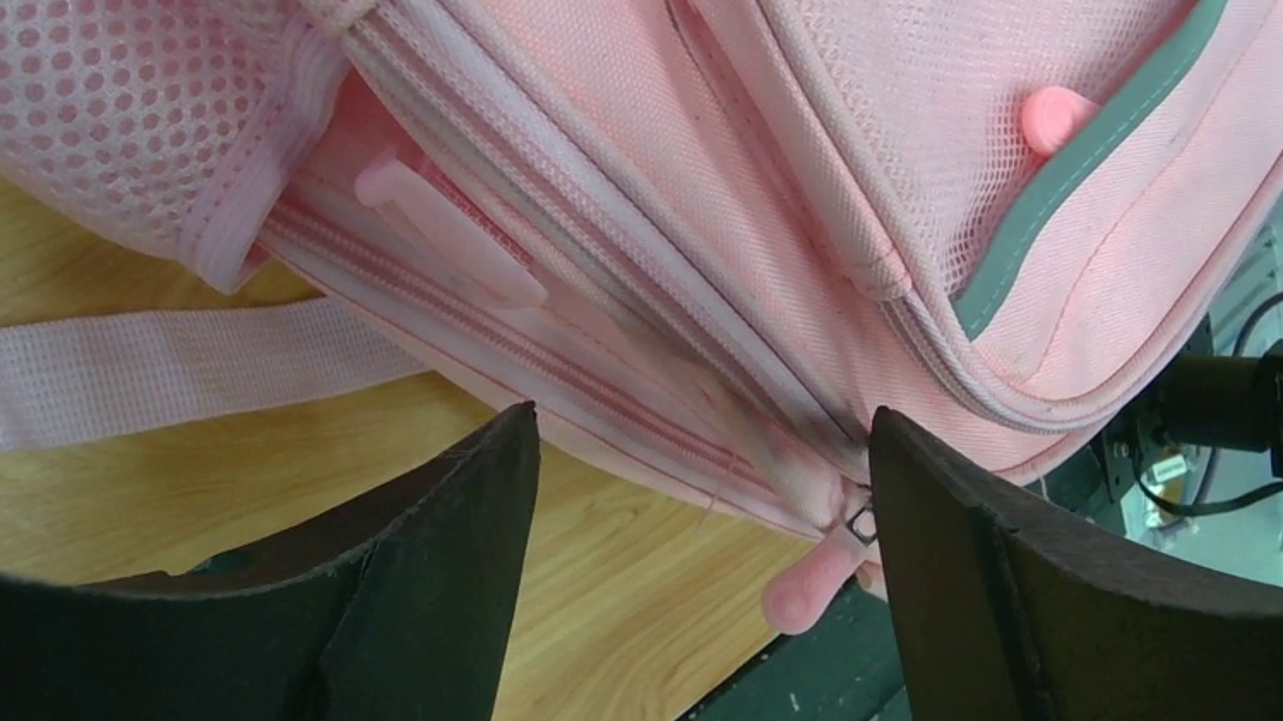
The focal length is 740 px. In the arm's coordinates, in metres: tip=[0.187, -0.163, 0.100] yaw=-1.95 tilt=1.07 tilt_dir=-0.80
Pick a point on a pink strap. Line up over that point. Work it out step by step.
Pink strap: pixel (79, 381)
Spot straight below the gripper: (703, 419)
Gap right in the picture: about -0.102 m
Gap up in the picture: about 0.006 m
Picture right, in the arm's axes = (cos(yaw), sin(yaw)) = (cos(-1.95), sin(-1.95)) = (-0.370, -0.929)
Picture up, in the arm's axes = (-sin(yaw), cos(yaw)) = (0.929, -0.370)
Move = gap right * picture right + gap up * picture up = -0.102 * (-0.370, -0.929) + 0.006 * (0.929, -0.370) = (0.043, 0.093) m
Goal = tip + move = (0.187, -0.163) + (0.043, 0.093) = (0.230, -0.070) m
Length of the move = sqrt(0.043^2 + 0.093^2) = 0.102 m
Lined up before moving (within 0.02 m)? 0.102 >= 0.02, so no
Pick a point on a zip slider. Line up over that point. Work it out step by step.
Zip slider: pixel (396, 192)
Spot straight below the gripper: (703, 419)
Gap right in the picture: about -0.059 m
Gap up in the picture: about 0.038 m
Picture right, in the arm's axes = (cos(yaw), sin(yaw)) = (cos(-1.95), sin(-1.95)) = (-0.370, -0.929)
Picture up, in the arm's axes = (-sin(yaw), cos(yaw)) = (0.929, -0.370)
Move = gap right * picture right + gap up * picture up = -0.059 * (-0.370, -0.929) + 0.038 * (0.929, -0.370) = (0.057, 0.041) m
Goal = tip + move = (0.187, -0.163) + (0.057, 0.041) = (0.244, -0.122) m
Length of the move = sqrt(0.057^2 + 0.041^2) = 0.070 m
Lined up before moving (within 0.02 m)? 0.070 >= 0.02, so no
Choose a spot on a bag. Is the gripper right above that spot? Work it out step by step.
Bag: pixel (740, 178)
Spot straight below the gripper: (703, 419)
Gap right in the picture: about -0.014 m, ignoring height (the point only appears right of the landing spot because of the viewpoint)
Gap up in the picture: about 0.042 m
Picture right, in the arm's axes = (cos(yaw), sin(yaw)) = (cos(-1.95), sin(-1.95)) = (-0.370, -0.929)
Picture up, in the arm's axes = (-sin(yaw), cos(yaw)) = (0.929, -0.370)
Move = gap right * picture right + gap up * picture up = -0.014 * (-0.370, -0.929) + 0.042 * (0.929, -0.370) = (0.044, -0.003) m
Goal = tip + move = (0.187, -0.163) + (0.044, -0.003) = (0.231, -0.166) m
Length of the move = sqrt(0.044^2 + (-0.003)^2) = 0.044 m
Lined up (within 0.02 m)? 0.044 >= 0.02, so no
